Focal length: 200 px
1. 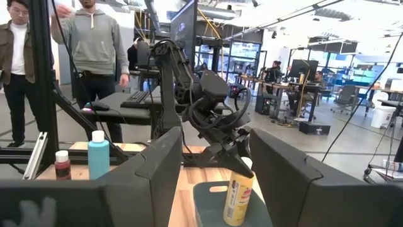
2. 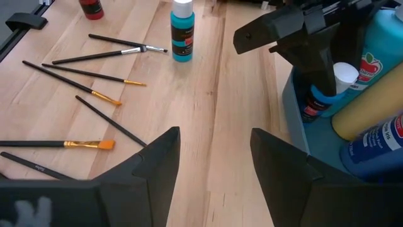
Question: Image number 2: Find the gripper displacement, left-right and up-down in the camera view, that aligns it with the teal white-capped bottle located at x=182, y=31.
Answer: Left: 1.4 in and up: 2.5 in.

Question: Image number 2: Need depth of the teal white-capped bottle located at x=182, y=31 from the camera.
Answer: About 11.2 in.

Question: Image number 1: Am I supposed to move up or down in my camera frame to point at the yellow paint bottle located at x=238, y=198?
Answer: Down.

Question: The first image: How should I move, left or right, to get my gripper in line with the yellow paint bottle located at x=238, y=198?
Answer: Right.

